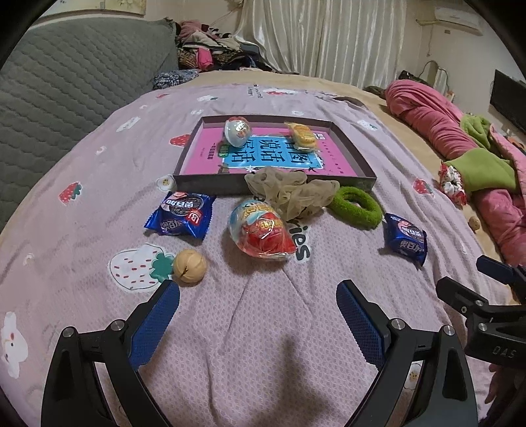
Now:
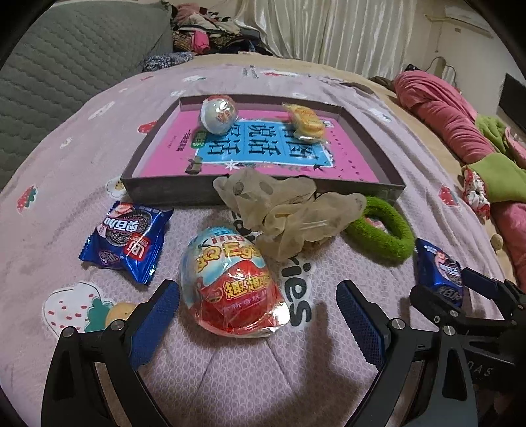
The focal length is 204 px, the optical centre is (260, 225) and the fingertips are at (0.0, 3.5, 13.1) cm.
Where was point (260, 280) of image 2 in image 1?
[278, 222]
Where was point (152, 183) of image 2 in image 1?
[197, 178]
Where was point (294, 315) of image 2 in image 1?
[299, 253]
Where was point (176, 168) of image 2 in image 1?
[210, 171]
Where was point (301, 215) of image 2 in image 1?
[299, 192]
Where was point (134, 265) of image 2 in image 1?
[193, 227]
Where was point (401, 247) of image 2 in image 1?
[370, 216]
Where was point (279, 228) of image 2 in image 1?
[287, 197]
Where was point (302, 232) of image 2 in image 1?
[300, 201]
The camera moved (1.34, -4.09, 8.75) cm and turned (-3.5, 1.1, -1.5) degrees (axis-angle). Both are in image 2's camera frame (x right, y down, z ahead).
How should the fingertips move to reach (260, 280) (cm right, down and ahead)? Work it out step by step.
Same point in image 1: (278, 222)
Lens distortion: small
With the camera's turn undone = (278, 222) rotated by (3.5, -1.1, 1.5) degrees = (274, 210)
Shift in y = 210 - 280 = -70 px
Pixels from centre = 210 - 225 = -15 px
Depth = (focal length * move down - pixels from centre * move ahead) / shift = (204 * (-4.09) - (-15) * 8.75) / (-70) = (-834.36 - (-131.25)) / (-70) = -703.11 / (-70) = 10.0 cm
Right of the camera = (x - centre x) * depth / focal length = (260 - 260) * 10.0 / 204 = 0.0 cm
Down from the camera = (y - centre y) * depth / focal length = (280 - 225) * 10.0 / 204 = 2.7 cm
From the fingertips = (right, down, depth) - fingertips = (0.0, 2.7, 10.0) - (0.0, 3.5, 13.1) = (0.0, -0.8, -3.1) cm
Is that point where the fingertips would close? maybe
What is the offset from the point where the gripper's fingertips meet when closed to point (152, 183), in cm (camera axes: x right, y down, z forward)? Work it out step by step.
Same point in image 1: (197, 178)
Lens distortion: too large to triangulate
Depth ≈ 16.3 cm
Right of the camera ≈ -9.8 cm
Down from the camera ≈ -3.8 cm
From the fingertips = (right, down, depth) - fingertips = (-9.8, -3.8, 16.3) - (0.0, 3.5, 13.1) = (-9.8, -7.3, 3.2) cm
Is that point where the fingertips would close? no
